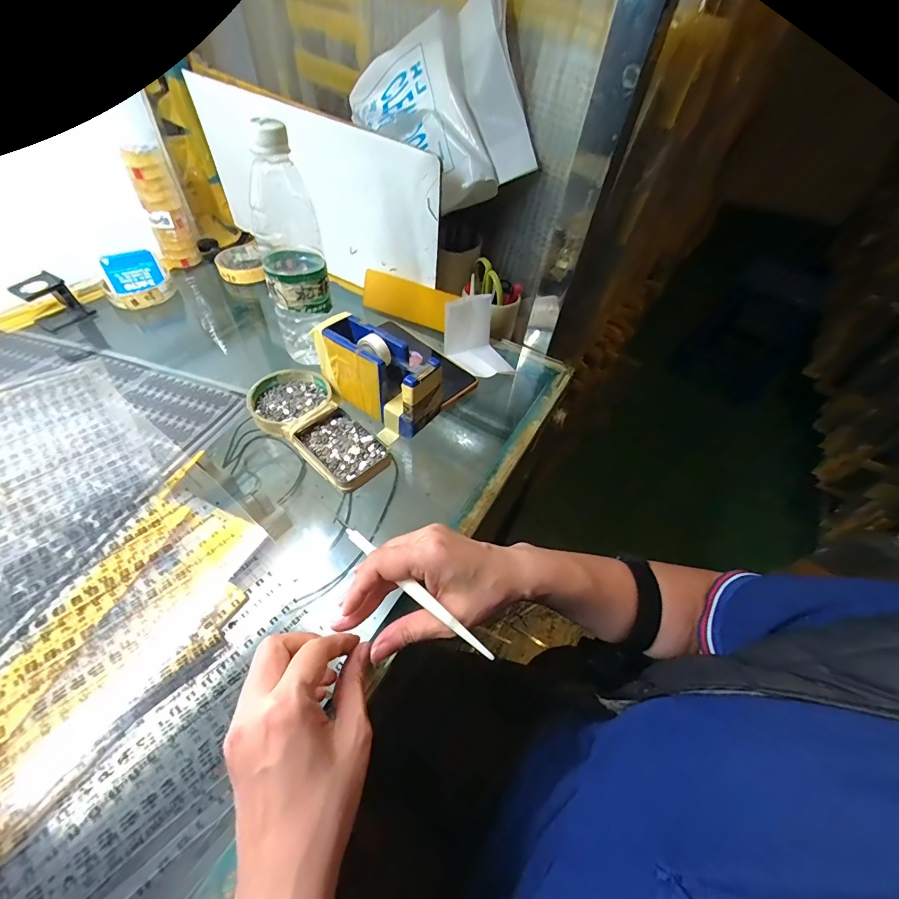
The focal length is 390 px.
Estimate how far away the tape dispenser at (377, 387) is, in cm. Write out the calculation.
Edge pixels: (331, 316), (430, 422)
Actual size ≈ 14.8 cm
Size in the image = √((430 − 331)² + (422 − 316)²) = 145 px
Distance = focal length × actual size ÷ size in the image = 390 × 14.8 ÷ 145 = 39.8 cm
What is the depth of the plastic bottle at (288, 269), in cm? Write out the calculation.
Edge pixels: (252, 119), (318, 363)
Actual size ≈ 26.0 cm
Size in the image = √((318 − 252)² + (363 − 119)²) = 253 px
Distance = focal length × actual size ÷ size in the image = 390 × 26.0 ÷ 253 = 40.1 cm
